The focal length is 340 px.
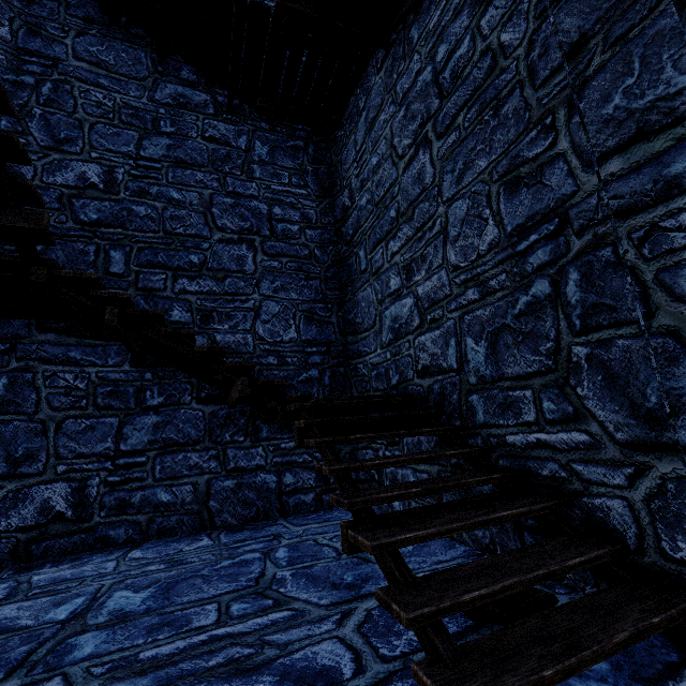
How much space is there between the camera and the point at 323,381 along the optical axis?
6367mm

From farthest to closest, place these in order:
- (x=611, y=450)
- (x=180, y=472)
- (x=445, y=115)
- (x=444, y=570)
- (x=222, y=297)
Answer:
1. (x=222, y=297)
2. (x=180, y=472)
3. (x=445, y=115)
4. (x=611, y=450)
5. (x=444, y=570)

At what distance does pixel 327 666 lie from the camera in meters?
2.01

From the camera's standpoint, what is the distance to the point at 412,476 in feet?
15.2

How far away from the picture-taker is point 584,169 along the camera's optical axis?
2.57 m

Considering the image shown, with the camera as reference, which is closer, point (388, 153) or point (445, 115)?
point (445, 115)

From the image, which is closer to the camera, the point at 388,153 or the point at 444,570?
the point at 444,570

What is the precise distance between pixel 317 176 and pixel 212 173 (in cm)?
218

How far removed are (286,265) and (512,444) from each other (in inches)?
199

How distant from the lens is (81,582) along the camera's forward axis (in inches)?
140

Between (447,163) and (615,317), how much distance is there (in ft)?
8.69

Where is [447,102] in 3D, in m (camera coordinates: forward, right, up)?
(4.06, 1.24, 2.85)

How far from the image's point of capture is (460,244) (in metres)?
3.82

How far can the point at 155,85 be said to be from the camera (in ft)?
21.7

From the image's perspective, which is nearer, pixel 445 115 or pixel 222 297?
pixel 445 115

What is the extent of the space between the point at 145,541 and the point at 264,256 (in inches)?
194

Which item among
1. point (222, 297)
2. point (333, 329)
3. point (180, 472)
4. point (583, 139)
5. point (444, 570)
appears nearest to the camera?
point (444, 570)

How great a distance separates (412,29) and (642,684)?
269 inches

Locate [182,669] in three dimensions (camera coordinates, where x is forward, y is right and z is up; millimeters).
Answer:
(2082, -973, -1981)

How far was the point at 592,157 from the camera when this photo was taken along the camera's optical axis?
2.52 metres

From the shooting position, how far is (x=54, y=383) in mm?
4883

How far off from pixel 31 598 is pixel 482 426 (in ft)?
15.3

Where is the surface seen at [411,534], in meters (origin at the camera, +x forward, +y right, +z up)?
(2.11, 0.42, -1.18)
